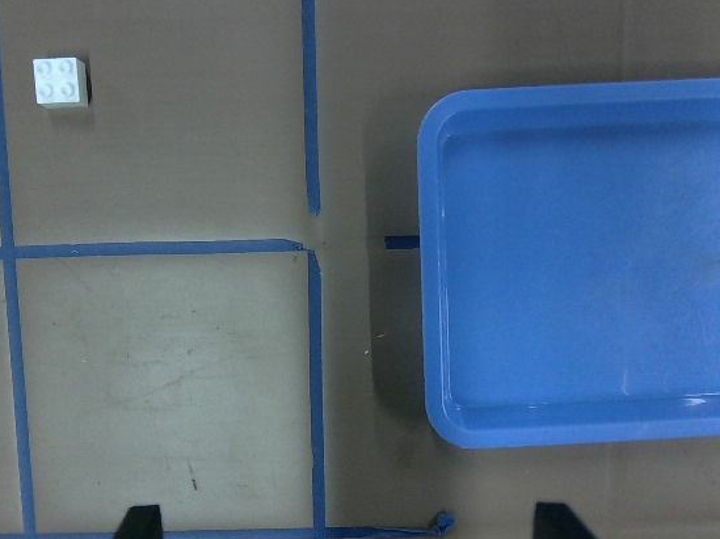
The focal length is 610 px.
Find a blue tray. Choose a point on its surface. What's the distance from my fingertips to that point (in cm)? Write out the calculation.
Where the fingertips would meet: pixel (350, 509), depth ≈ 16.0 cm
Blue tray: pixel (569, 198), depth ≈ 47.0 cm
Forward = object depth − fingertip depth = 47.0 − 16.0 = 31.0 cm
Right of the fingertips ≈ 19.2 cm
Down from the fingertips ≈ -12.8 cm
Straight-line distance = √(forward² + right² + down²) = √(31.0² + 19.2² + (-12.8)²) = 38.6 cm
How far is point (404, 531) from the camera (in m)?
0.504
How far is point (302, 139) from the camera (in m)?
0.469
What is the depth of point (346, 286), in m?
0.482
